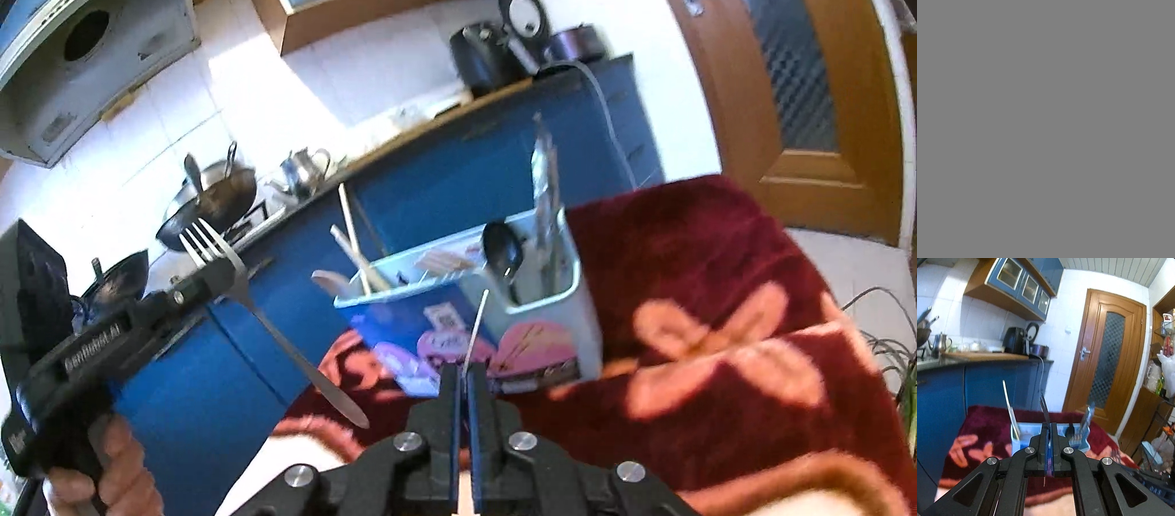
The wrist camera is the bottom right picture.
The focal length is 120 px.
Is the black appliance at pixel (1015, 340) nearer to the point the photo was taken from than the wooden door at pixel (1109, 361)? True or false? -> True
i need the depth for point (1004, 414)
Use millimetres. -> 490
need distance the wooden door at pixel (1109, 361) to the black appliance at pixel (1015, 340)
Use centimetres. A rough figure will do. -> 111
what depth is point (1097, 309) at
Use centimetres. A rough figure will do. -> 126
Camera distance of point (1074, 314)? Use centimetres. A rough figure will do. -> 139
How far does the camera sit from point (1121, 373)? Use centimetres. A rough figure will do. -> 133
